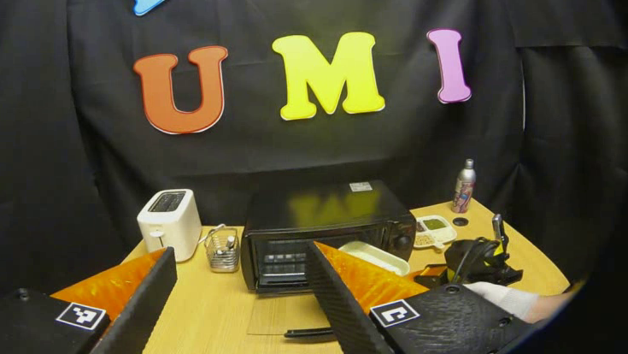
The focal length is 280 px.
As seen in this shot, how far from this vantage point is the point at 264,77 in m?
0.735

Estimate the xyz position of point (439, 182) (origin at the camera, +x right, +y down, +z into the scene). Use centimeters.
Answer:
(46.0, 4.0, 92.3)

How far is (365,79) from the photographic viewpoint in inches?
30.92

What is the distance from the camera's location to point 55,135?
0.502 meters

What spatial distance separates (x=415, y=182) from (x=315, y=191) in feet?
1.457

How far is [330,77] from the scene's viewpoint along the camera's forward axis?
766 mm

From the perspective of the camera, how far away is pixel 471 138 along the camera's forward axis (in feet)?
2.916

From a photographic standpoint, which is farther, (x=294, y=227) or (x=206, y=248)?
(x=206, y=248)

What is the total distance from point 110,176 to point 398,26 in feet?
3.750

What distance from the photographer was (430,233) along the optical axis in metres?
0.673

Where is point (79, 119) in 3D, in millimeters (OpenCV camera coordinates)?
(-726, -181, 602)

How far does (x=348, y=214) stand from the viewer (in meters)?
0.512

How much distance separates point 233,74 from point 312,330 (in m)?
0.756

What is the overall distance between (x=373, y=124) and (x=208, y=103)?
509mm

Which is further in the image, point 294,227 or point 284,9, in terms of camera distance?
point 284,9

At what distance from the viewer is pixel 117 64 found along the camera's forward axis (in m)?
0.603

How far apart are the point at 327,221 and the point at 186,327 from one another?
1.157 ft

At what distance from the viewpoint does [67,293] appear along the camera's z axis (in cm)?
6.7

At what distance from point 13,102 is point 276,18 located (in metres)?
0.818

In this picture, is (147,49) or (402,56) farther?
(402,56)

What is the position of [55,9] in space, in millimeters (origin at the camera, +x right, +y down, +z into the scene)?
(-715, -532, 365)
